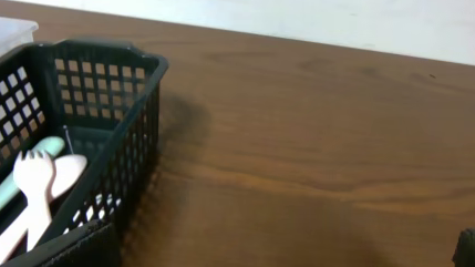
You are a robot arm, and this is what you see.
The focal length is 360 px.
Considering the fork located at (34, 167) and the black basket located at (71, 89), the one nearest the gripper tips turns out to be the fork.
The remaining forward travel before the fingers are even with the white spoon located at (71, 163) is 186 millimetres.
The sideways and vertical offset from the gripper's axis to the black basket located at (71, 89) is 198 millimetres to the left and 39 millimetres down.
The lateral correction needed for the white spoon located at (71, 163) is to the left.
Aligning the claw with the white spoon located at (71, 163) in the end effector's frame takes 180 millimetres to the left and 86 millimetres down.
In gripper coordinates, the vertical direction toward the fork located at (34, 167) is down.
